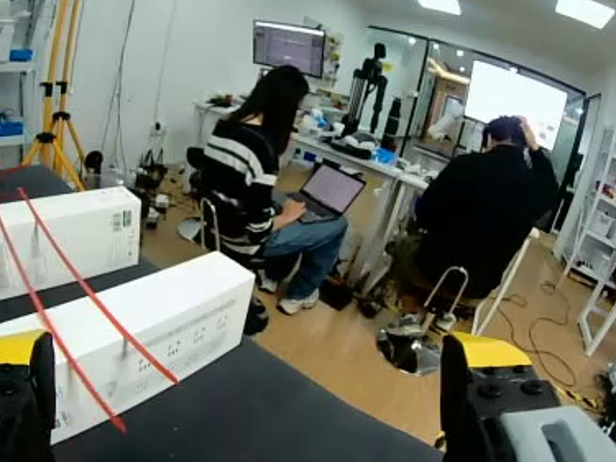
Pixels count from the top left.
1. what depth is the tape at <63, 349> at
(in meters) A rough figure will do.
0.2
2. what depth is the point at <409, 84> at
(in meters) A rough figure will do.
5.2
3. what depth is the point at <383, 382> at
(in meters) A rough figure will do.
1.4
4. what depth is the point at <173, 180> at
(in meters) A rough figure will do.
2.8
5. what depth is the point at <166, 240> at
(in meters) A rough figure will do.
2.0
6. what depth is the point at <140, 41> at
(in meters) A rough figure will do.
2.2
7. I'd like to know how much farther the point at <513, 2> is than the point at <45, 27> from where the camera is. (in meters) A rough figure will do.
1.3
8. Could you tell me how far apart the tape at <63, 349> and the point at <140, 41> really are in meters? A rough figure will do.
2.8
